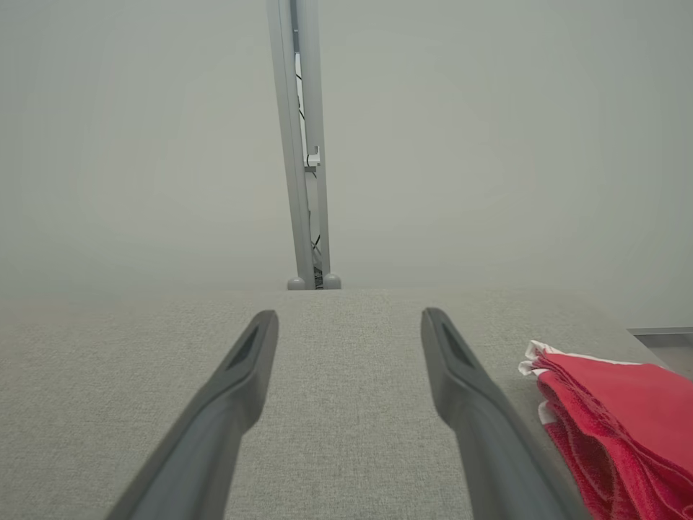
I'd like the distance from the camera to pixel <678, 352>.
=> 86 centimetres, roughly.
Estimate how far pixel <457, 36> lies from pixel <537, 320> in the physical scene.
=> About 47 centimetres apart.
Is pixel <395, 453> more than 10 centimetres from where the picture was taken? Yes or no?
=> yes
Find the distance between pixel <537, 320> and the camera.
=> Looks like 40 centimetres.
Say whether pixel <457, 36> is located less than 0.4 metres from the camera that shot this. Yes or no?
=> no
